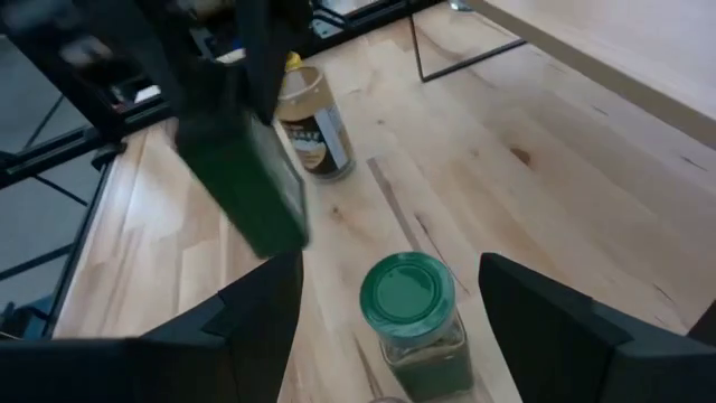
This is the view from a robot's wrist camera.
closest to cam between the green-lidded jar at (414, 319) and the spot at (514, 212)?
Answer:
the green-lidded jar at (414, 319)
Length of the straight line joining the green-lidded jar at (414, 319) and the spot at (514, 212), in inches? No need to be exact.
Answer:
approx. 7 in
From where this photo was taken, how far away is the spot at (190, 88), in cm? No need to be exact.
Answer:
approx. 16 cm
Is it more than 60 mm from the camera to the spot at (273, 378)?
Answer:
yes
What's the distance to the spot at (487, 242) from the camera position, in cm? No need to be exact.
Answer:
approx. 30 cm
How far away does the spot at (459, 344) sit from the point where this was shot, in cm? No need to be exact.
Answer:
approx. 17 cm
